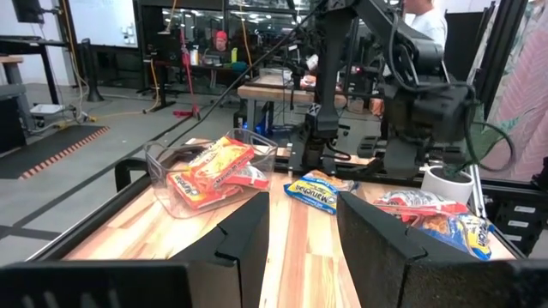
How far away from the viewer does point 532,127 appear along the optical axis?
247.4 centimetres

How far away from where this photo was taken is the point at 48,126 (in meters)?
3.276

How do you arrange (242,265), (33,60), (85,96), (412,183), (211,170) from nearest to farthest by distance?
(242,265)
(211,170)
(412,183)
(33,60)
(85,96)

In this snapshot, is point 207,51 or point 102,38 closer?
point 207,51

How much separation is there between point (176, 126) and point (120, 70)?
223.9cm

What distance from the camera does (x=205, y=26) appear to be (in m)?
4.213

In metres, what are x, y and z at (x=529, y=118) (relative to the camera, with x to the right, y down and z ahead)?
(2.365, -0.325, 2.520)

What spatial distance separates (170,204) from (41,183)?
2.359 meters

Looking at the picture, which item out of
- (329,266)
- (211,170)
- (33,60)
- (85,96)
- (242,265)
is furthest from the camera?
(85,96)

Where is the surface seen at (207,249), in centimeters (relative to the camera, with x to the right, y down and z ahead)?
(-1.5, 2.1, 6.2)

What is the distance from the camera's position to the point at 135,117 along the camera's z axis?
13.083 feet

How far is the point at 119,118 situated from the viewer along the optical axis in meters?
3.942

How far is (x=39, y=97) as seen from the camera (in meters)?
3.738

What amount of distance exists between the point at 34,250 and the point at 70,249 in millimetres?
1577

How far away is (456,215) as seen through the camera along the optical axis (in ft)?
1.654

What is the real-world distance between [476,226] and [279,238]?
359 mm

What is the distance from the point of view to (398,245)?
63 mm

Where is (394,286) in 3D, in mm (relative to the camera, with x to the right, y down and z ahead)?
(28, 31, 63)

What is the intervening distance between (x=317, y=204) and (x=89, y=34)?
18.045 feet

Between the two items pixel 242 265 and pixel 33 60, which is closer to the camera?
pixel 242 265

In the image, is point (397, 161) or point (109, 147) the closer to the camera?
point (397, 161)

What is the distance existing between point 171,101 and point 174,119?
89.4 centimetres

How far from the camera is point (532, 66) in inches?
103.25
